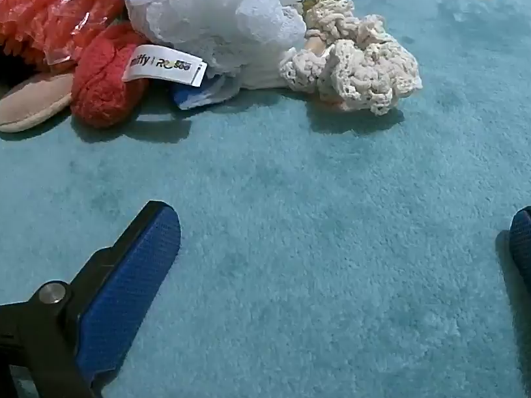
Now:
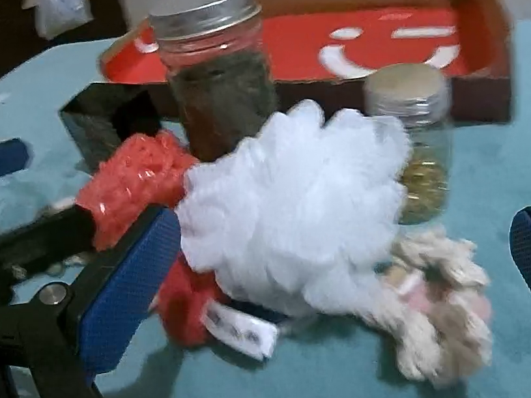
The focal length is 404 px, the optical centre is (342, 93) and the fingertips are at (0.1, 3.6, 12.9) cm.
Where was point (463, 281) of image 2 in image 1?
[381, 38]
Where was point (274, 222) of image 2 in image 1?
out of view
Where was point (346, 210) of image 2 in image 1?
out of view
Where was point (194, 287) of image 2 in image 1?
[117, 47]
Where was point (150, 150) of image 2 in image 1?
out of view
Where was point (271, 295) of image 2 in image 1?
[203, 20]
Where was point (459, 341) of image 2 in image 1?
[390, 64]
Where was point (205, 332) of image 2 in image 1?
[130, 80]
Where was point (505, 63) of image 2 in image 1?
out of view
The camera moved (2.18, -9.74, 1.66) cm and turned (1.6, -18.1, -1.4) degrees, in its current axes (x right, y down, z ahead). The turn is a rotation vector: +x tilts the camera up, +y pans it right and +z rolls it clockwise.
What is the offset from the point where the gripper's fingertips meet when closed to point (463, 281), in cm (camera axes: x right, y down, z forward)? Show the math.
In image 1: (381, 38)
Lens distortion: too large to triangulate
Depth ~ 15.1 cm
Right of the camera ~ 5.1 cm
Down from the camera ~ 7.9 cm
Offset = (right, down, depth) - fingertips = (5.1, 7.9, 15.1) - (0.1, 3.6, 12.9) = (5.0, 4.3, 2.2) cm
Between the fingers? no
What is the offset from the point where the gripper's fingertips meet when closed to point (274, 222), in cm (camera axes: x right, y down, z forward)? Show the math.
In image 1: out of view, so can't triangulate
Depth ~ 13.1 cm
Right of the camera ~ -2.3 cm
Down from the camera ~ 4.4 cm
Offset = (right, down, depth) - fingertips = (-2.3, 4.4, 13.1) - (0.1, 3.6, 12.9) = (-2.4, 0.8, 0.2) cm
Between the fingers? maybe
